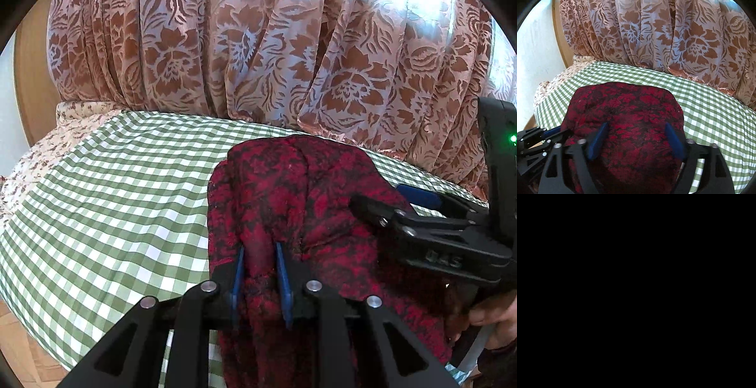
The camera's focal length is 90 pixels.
Query: Which is closer to where the photo was taken from, the cloth seen at <627, 107> or the spot at <644, 73>?
Result: Of the cloth seen at <627, 107> and the spot at <644, 73>, the one in front from the camera's view is the cloth seen at <627, 107>.
Query: What is the distance between the cloth seen at <627, 107> and the spot at <681, 155>, measured point to point?
Result: The direct distance between the cloth seen at <627, 107> and the spot at <681, 155> works out to 9.0cm.
Query: How far does the spot at <606, 112> lie from the point of view of this shot?
Result: In camera coordinates, the spot at <606, 112> has a depth of 12.1cm.
Query: What's the depth of the spot at <593, 34> in this frame?
Result: By my estimate, the spot at <593, 34> is 42.2cm from the camera.
Query: Please compute the straight-line distance between the spot at <632, 59> and the spot at <644, 73>.
Result: The direct distance between the spot at <632, 59> and the spot at <644, 73> works out to 13.5cm.
Query: Determine whether the spot at <622, 62> is positioned at a distance of less than 20cm from the camera.
Result: No.
